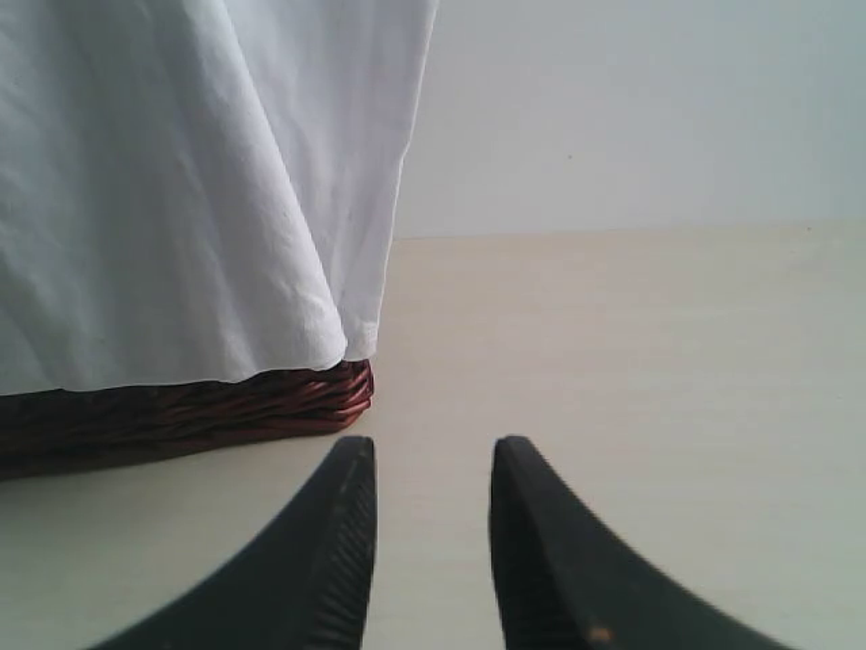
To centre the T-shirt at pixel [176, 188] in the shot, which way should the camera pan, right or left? left
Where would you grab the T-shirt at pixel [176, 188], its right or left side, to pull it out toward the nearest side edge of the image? left
